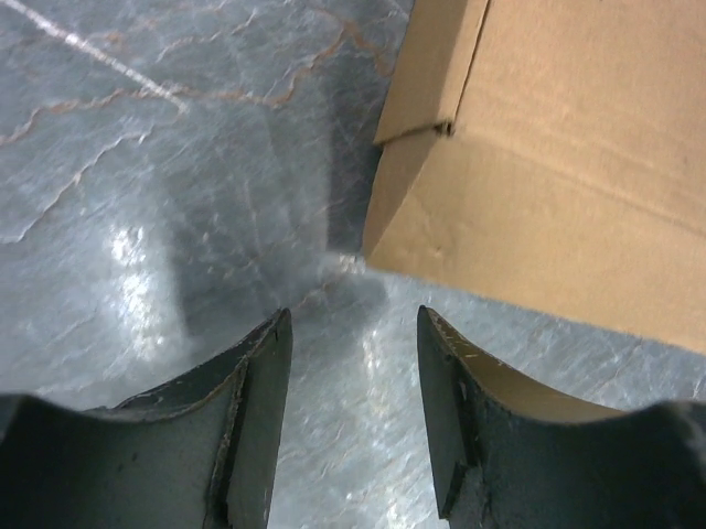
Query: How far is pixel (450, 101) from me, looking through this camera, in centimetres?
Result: Roughly 11.0 cm from the viewpoint.
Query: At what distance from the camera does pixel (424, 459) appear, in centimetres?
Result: Somewhere near 18.4 cm.
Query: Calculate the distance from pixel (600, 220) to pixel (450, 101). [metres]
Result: Estimated: 0.062 m.
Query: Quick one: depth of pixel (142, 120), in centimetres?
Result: Its depth is about 13.4 cm.
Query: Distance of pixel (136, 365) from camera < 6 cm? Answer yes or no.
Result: No
